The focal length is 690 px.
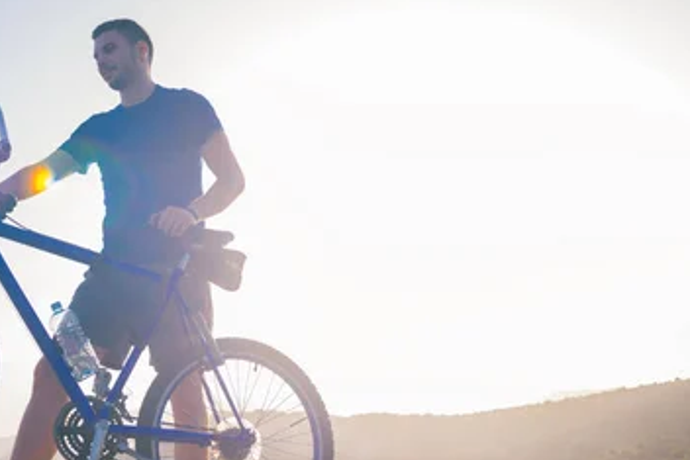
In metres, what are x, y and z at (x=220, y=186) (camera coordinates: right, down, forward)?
(-0.93, -0.32, 4.97)

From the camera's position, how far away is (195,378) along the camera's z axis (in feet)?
15.1

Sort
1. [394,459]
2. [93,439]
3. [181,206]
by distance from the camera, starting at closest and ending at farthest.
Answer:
[93,439]
[181,206]
[394,459]

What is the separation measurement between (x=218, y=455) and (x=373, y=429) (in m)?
40.2

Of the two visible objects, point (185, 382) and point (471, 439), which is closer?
point (185, 382)

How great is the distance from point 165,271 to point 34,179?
123 centimetres

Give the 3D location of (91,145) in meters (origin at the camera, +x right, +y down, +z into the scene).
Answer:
(-1.98, -0.66, 5.12)

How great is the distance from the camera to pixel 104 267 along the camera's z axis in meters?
4.42

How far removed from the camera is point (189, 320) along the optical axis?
460 centimetres

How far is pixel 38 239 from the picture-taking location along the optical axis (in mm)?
4243

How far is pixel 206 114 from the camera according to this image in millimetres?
5244

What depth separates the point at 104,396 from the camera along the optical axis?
4.17 metres

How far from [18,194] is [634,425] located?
3574cm

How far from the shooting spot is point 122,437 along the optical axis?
4.13 meters

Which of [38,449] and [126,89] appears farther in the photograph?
[126,89]

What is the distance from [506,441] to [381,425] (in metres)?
8.52

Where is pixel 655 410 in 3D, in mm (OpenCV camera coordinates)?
(14998, 8862, 36050)

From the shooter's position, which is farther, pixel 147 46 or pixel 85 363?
pixel 147 46

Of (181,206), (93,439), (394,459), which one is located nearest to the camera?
(93,439)

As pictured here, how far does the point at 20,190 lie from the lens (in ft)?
15.4

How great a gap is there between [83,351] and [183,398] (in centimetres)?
77

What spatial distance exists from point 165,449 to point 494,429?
125 ft

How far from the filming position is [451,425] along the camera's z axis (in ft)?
138
